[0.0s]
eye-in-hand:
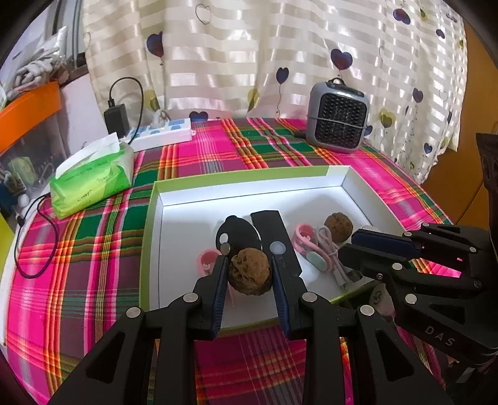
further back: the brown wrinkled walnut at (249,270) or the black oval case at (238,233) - the black oval case
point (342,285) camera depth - 5.8 inches
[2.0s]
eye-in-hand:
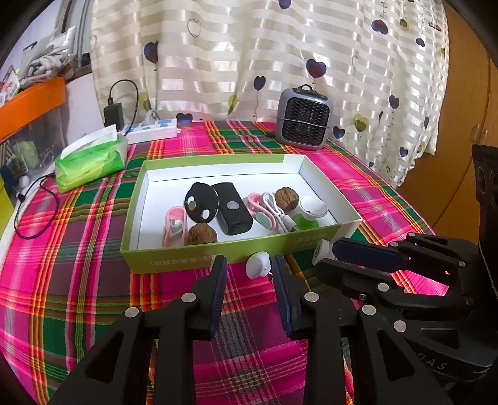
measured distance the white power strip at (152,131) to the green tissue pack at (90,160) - 6.5 inches
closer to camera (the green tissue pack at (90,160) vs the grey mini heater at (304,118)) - the green tissue pack
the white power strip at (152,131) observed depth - 13.9 inches
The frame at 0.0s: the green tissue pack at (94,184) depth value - 7.4 inches
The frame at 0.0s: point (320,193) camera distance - 9.2 inches
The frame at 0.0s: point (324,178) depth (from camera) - 9.1 inches
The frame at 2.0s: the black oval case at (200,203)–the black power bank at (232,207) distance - 1.3 inches
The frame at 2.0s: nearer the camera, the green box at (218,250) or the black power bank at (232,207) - the green box
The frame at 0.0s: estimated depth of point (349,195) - 9.4 inches
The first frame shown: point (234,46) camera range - 11.9 inches
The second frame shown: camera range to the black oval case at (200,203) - 7.8 inches
